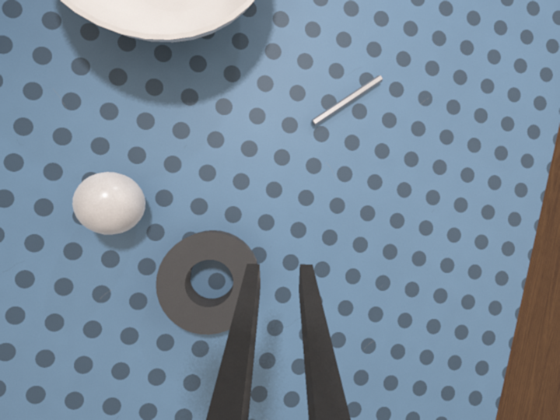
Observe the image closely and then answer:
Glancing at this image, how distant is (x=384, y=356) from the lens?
0.738 feet

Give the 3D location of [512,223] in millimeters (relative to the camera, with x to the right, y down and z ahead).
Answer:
(195, 11, 238)

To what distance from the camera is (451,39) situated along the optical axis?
0.231 meters

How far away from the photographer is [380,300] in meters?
0.225

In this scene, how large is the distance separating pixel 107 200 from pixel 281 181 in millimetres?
114

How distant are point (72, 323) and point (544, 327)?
5.152 ft

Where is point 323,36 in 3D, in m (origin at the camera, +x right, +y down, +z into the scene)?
(0.034, -0.133, 0.219)

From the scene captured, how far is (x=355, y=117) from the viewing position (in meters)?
0.222

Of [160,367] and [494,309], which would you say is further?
[494,309]

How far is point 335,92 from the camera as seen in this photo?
8.66 inches

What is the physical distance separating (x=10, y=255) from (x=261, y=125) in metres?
0.195

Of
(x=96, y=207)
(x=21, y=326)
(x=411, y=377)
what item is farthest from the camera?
(x=411, y=377)

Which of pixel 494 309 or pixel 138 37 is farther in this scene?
pixel 494 309

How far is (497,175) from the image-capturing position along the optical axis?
0.236 m

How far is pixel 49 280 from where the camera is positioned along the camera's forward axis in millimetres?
196

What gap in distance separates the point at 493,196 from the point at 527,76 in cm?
10.6

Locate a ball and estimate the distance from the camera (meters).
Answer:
(109, 203), 0.165 meters

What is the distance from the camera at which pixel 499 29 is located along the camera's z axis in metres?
0.236
